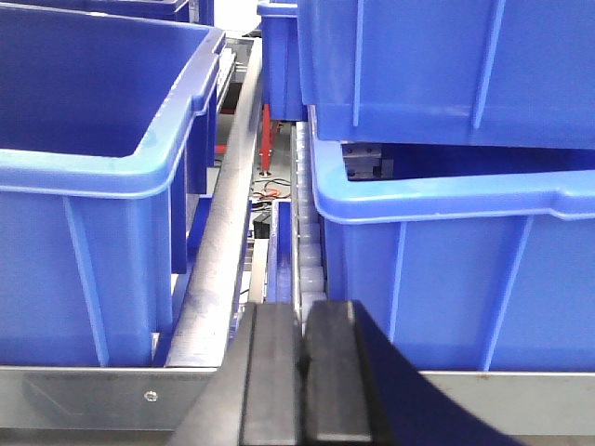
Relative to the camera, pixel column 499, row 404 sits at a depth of 0.331 meters.
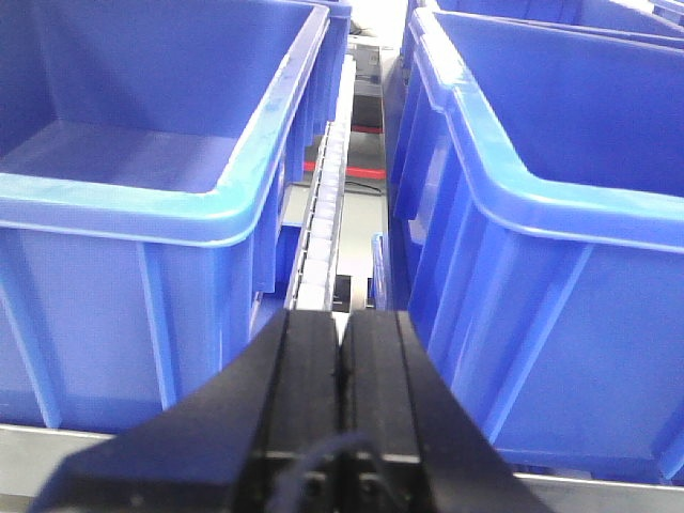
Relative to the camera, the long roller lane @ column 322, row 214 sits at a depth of 0.546 meters.
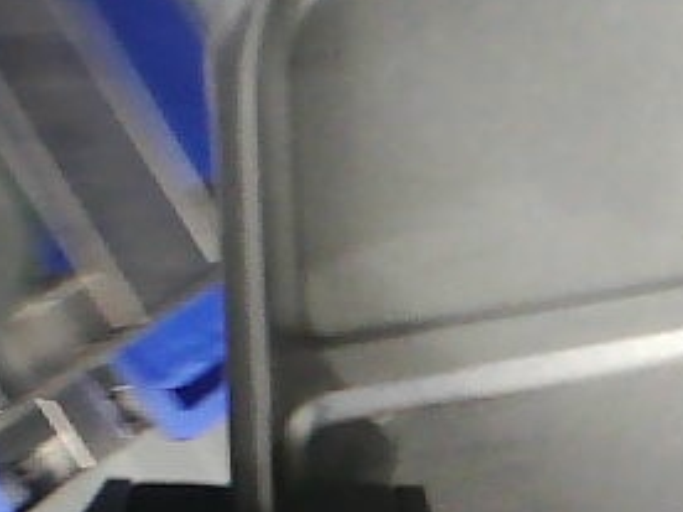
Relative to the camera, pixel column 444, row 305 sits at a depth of 0.133 meters.
